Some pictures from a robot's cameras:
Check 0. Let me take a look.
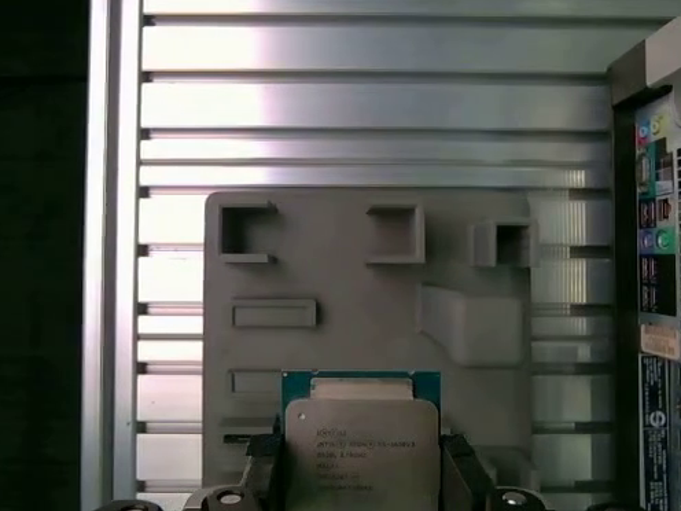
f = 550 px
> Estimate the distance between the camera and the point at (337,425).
approx. 15.1 cm
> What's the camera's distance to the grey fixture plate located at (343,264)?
approx. 36.5 cm
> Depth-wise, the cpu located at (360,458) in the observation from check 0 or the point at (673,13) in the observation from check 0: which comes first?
the cpu located at (360,458) in the observation from check 0
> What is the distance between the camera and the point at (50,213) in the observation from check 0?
approx. 118.9 cm
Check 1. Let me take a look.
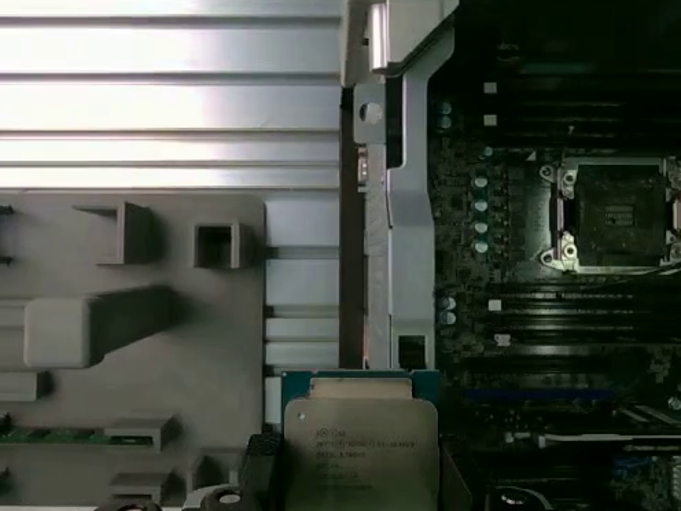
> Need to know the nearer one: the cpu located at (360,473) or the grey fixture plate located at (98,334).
the cpu
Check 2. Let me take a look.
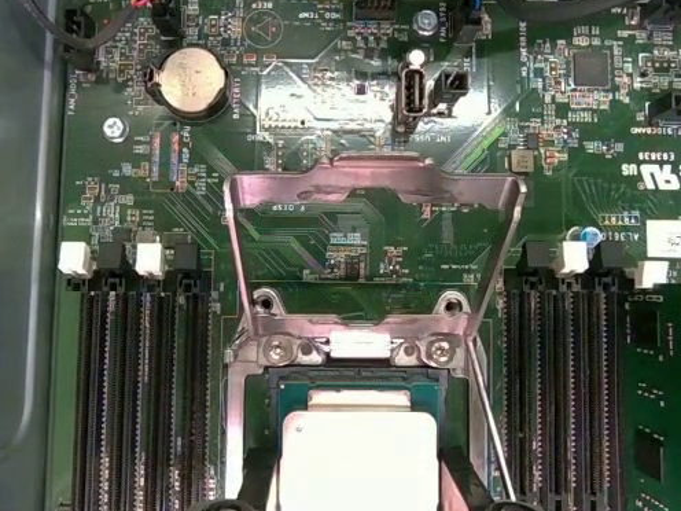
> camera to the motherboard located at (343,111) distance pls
approx. 16.6 cm
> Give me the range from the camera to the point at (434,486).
approx. 14.9 cm
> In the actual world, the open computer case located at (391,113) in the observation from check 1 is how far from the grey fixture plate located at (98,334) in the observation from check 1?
approx. 15.6 cm
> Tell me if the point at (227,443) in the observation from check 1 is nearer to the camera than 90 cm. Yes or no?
yes
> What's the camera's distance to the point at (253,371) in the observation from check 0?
approx. 35.6 cm
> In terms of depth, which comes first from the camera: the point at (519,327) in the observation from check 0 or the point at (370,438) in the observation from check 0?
the point at (370,438) in the observation from check 0
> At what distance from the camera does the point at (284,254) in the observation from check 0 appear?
approx. 36.4 cm
